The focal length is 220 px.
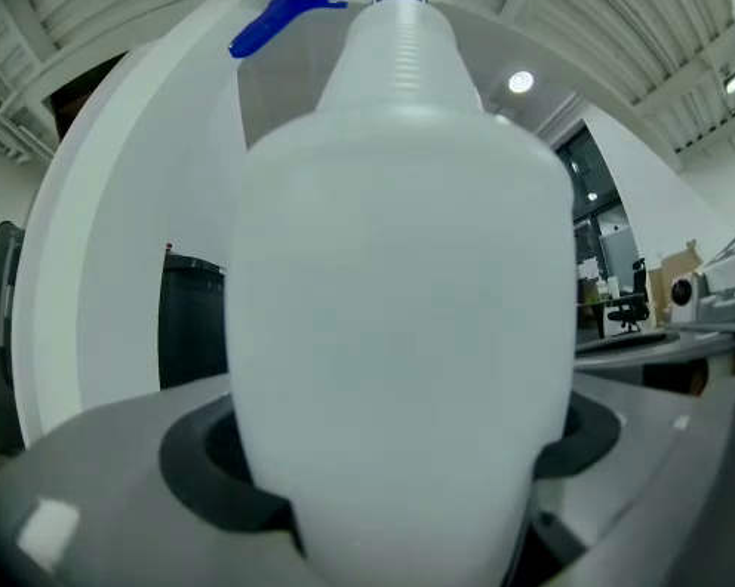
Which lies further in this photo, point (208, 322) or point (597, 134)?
point (597, 134)

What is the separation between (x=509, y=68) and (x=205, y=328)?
17.672 feet

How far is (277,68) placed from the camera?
274.3 centimetres

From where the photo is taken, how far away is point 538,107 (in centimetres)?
280.5

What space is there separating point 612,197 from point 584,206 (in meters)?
0.651

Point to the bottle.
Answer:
(400, 313)

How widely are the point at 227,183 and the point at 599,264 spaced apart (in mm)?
5965

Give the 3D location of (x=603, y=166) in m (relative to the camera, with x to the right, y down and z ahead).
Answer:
(4.425, -2.299, 2.356)

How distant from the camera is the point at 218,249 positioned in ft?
6.022

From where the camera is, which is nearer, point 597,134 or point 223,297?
point 223,297

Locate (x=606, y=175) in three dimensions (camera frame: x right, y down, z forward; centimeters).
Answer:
(443.8, -210.1, 235.5)

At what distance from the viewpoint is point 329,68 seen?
2.814 m

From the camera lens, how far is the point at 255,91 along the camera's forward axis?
316.7 centimetres

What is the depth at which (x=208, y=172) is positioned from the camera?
59.38 inches

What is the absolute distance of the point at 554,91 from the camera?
2.325m

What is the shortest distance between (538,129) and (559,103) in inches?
28.26

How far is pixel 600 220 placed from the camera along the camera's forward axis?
2774 mm
